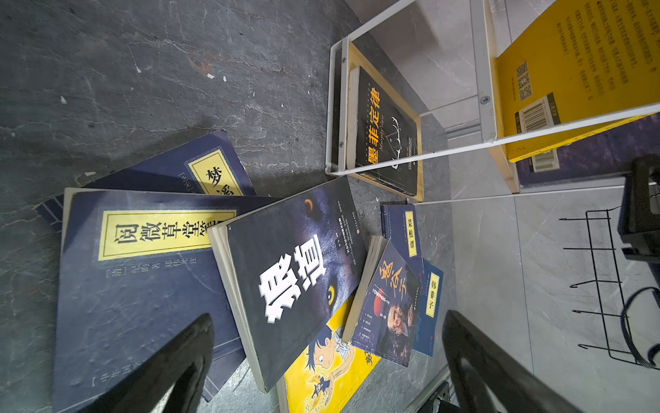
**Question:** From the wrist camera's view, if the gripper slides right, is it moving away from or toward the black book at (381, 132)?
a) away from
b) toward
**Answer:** b

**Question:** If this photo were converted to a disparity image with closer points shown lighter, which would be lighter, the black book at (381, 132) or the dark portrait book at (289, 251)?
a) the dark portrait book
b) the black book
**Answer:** a

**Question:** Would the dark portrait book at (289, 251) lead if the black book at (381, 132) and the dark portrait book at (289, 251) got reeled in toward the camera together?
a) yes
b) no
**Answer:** a

